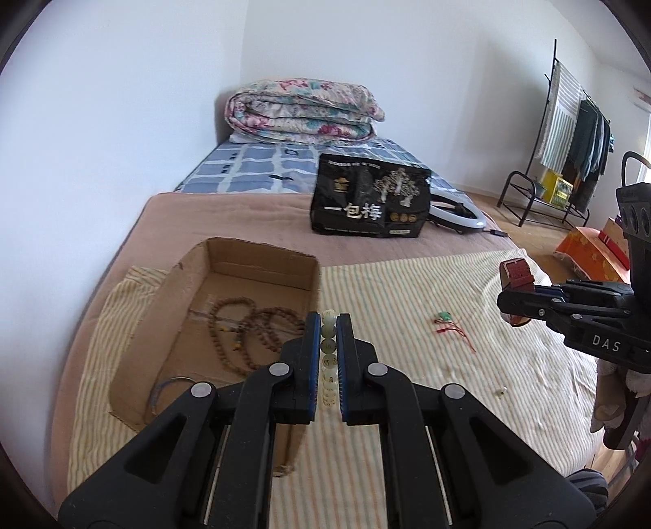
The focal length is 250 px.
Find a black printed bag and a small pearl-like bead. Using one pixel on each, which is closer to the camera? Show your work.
Black printed bag: pixel (370, 204), depth ~ 49.4 cm
Small pearl-like bead: pixel (501, 390), depth ~ 25.7 cm
Comparison: 25.7 < 49.4
Answer: small pearl-like bead
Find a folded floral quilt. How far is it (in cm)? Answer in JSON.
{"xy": [305, 112], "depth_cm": 105.9}
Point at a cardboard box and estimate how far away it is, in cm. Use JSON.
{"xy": [260, 254], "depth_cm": 34.6}
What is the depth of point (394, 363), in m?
0.29
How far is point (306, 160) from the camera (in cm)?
92.0
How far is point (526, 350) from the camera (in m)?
0.31
